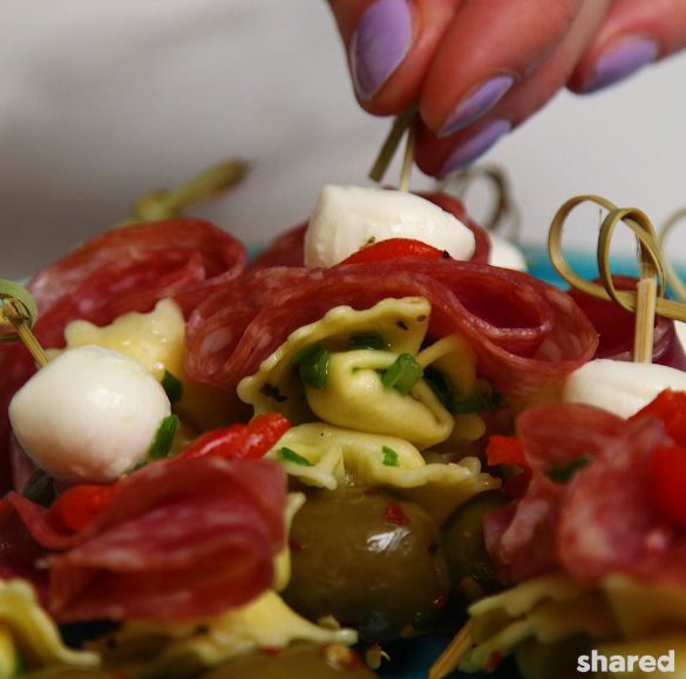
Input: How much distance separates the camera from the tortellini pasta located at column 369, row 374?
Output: 207 millimetres
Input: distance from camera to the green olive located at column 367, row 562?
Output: 194 millimetres
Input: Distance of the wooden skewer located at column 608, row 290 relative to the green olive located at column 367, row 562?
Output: 57 millimetres
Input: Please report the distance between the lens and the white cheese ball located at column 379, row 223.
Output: 229 millimetres
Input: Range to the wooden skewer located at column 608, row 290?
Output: 222 millimetres
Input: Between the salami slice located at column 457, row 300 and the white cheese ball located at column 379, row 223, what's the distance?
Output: 23 millimetres
